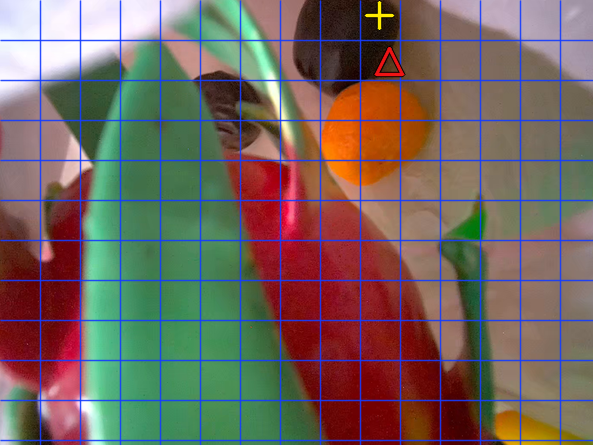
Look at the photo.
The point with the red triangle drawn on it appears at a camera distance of 0.200 metres.
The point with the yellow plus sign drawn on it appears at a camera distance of 0.177 metres.
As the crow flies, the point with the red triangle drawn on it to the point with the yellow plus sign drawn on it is 0.029 metres.
